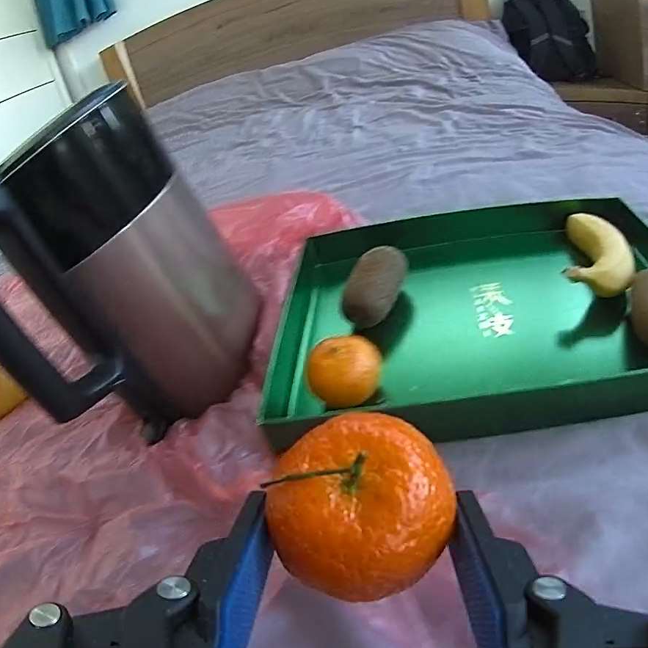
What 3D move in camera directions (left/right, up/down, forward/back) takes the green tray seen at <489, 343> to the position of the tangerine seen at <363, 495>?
left: 8.5cm, down: 5.0cm and back: 19.3cm
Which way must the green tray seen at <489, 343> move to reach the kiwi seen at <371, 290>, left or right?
left
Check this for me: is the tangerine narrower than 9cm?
yes
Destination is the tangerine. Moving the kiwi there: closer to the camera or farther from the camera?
closer
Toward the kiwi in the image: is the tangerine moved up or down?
up
